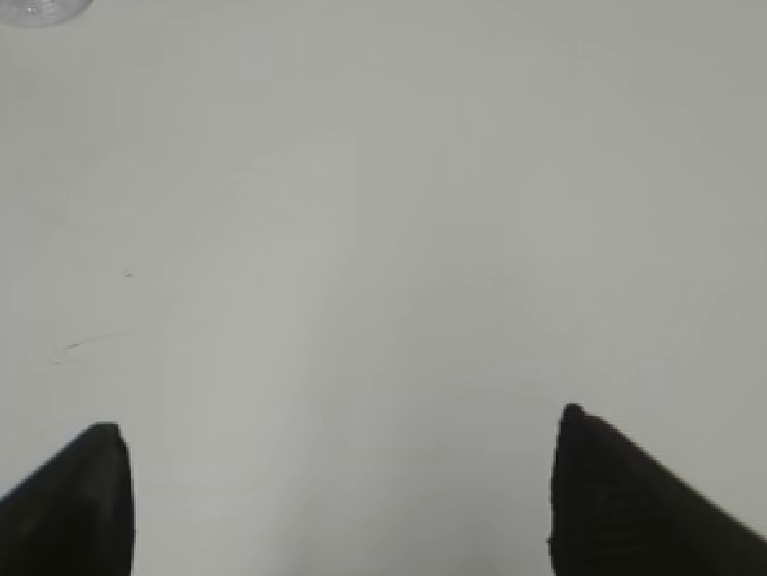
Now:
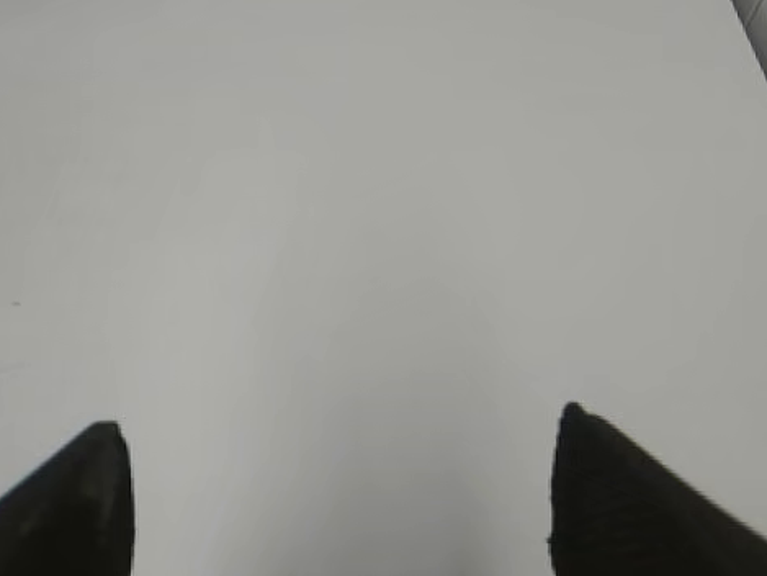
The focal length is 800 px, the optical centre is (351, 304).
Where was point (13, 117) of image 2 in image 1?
[136, 95]
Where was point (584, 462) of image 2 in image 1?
on the gripper
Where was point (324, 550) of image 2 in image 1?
[370, 554]
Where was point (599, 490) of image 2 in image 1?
on the gripper
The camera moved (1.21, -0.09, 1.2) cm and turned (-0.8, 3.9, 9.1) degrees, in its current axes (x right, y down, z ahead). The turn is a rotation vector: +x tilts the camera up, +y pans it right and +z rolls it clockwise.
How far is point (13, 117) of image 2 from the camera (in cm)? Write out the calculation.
Match in image 1: (136, 95)
Lens distortion: small
With the camera's turn undone = (136, 95) rotated by (0.8, -3.9, -9.1) degrees = (43, 120)
Disparity in x = 43 - 13 = 30 px
Pixels from centre = 43 - 351 = -308 px
Depth = (focal length × move right - pixels from centre × move ahead) / disparity = (800 × 1.21 - (-308) × 1.2) / 30 = (968 - (-369.6)) / 30 = 1337.6 / 30 = 44.6 cm
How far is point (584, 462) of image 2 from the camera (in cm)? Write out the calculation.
Match in image 1: it moves with the camera, so can't triangulate
Estimated depth ≈ 10.6 cm
